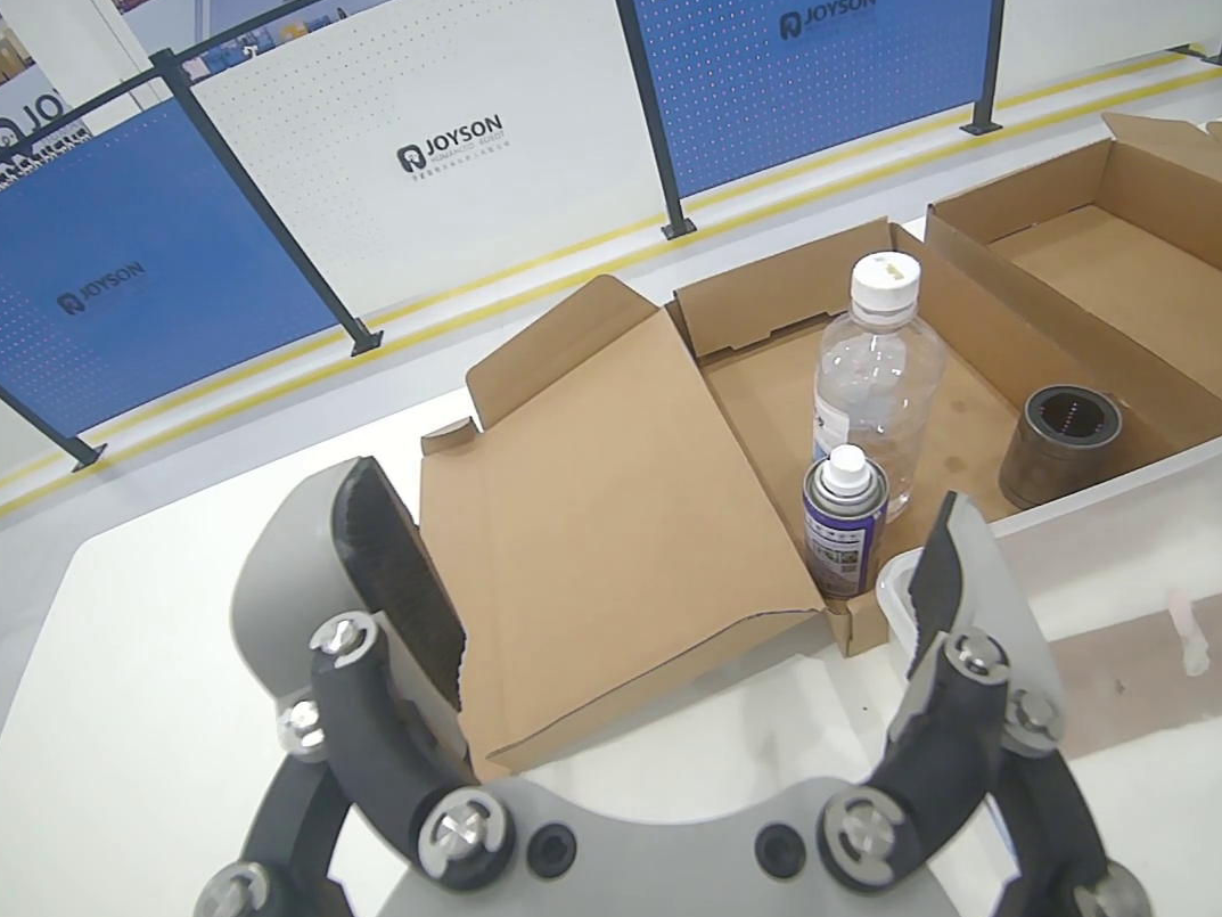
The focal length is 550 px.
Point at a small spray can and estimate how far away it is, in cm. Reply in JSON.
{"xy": [845, 490], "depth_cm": 27.3}
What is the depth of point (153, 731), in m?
0.399
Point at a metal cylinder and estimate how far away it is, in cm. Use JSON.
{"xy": [1064, 440], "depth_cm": 30.1}
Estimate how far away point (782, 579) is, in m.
0.293
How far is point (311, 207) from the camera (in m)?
2.018
